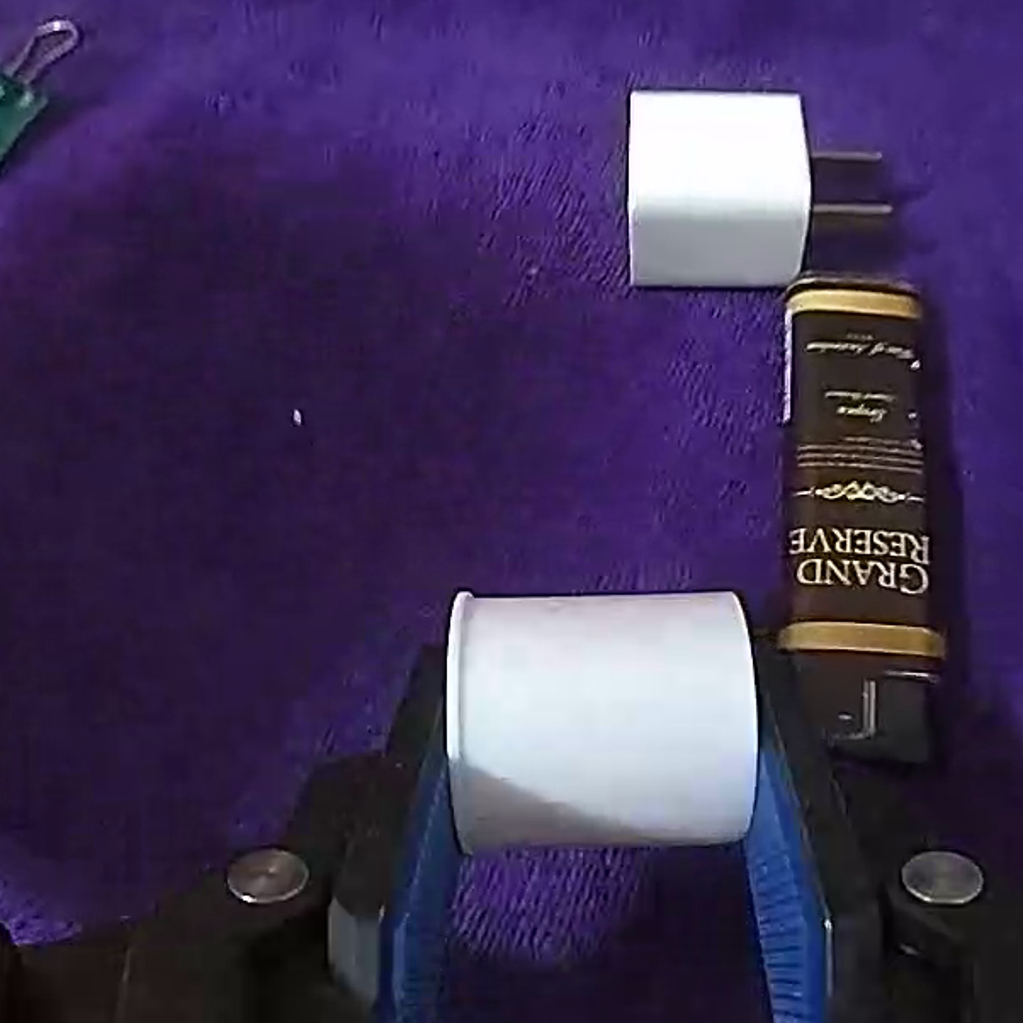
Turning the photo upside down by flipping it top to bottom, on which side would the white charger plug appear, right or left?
right

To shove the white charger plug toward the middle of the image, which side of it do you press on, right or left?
right

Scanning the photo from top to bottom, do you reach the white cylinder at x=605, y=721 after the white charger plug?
yes

